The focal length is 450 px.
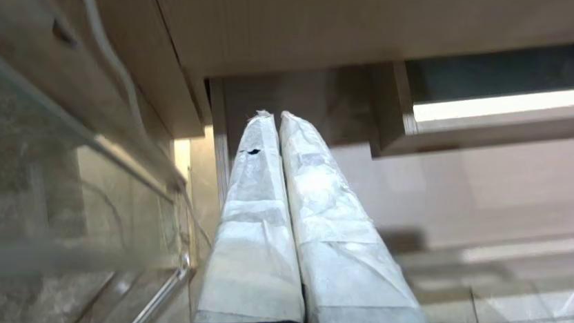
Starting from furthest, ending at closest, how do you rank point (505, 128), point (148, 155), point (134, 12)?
1. point (505, 128)
2. point (148, 155)
3. point (134, 12)

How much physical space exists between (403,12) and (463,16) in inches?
2.59

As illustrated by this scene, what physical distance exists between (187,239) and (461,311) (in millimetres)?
473

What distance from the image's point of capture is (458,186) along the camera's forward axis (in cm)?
70.1

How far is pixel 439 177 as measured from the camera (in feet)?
2.277

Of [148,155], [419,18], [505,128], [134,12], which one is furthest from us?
[505,128]

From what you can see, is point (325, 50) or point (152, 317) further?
point (152, 317)

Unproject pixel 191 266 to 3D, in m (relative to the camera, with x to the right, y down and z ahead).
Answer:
(-0.160, 0.172, 0.720)

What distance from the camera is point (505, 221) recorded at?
711 millimetres

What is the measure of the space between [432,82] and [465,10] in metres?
0.276

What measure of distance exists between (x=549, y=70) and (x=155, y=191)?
2.000ft

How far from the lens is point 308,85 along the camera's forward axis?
0.658 m

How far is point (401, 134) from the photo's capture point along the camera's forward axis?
0.570 meters

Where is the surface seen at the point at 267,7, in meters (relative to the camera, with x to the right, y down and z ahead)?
(-0.017, -0.118, 0.341)

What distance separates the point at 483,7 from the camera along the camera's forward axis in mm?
409

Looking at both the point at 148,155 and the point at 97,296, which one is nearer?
the point at 148,155

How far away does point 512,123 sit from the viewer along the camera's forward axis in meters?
0.613

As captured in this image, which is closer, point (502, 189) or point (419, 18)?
point (419, 18)

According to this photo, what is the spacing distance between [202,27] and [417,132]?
0.319m

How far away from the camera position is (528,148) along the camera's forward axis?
733 millimetres

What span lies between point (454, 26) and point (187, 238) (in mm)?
503

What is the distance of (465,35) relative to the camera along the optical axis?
1.536 ft

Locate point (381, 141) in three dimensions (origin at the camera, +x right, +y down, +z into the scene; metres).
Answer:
(0.128, -0.029, 0.648)
